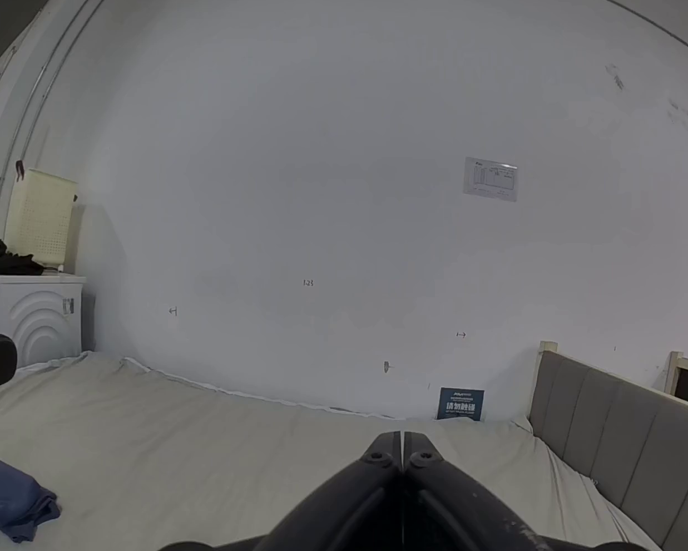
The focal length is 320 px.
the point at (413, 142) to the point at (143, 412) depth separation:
393 millimeters.
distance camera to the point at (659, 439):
326 millimeters.
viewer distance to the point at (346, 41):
1289 millimeters.
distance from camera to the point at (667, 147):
974 millimeters.
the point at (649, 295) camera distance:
976 millimeters.
